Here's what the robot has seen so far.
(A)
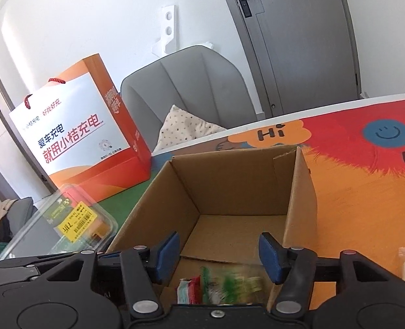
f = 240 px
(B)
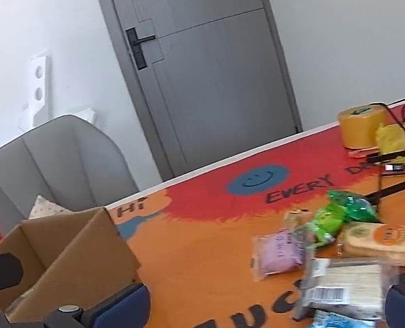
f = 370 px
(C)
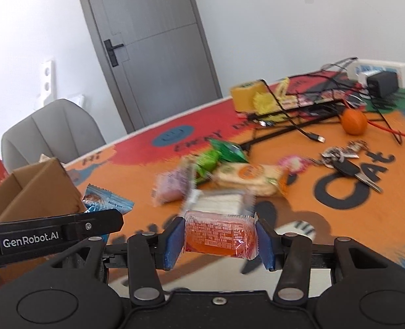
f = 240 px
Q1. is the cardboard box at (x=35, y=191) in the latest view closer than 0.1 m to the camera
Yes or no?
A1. no

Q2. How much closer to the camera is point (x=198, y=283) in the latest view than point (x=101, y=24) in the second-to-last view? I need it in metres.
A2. 1.678

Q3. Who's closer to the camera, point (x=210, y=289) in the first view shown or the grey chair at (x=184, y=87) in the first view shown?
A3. point (x=210, y=289) in the first view shown

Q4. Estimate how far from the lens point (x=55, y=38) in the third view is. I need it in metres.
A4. 1.528

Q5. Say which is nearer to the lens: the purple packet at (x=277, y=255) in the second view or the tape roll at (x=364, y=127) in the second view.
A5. purple packet

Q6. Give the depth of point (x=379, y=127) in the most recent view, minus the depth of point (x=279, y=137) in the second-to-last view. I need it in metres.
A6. -1.898

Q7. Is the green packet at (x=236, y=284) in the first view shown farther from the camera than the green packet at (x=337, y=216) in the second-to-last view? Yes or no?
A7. no

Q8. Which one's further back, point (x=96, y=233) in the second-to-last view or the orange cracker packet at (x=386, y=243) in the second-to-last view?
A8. point (x=96, y=233) in the second-to-last view

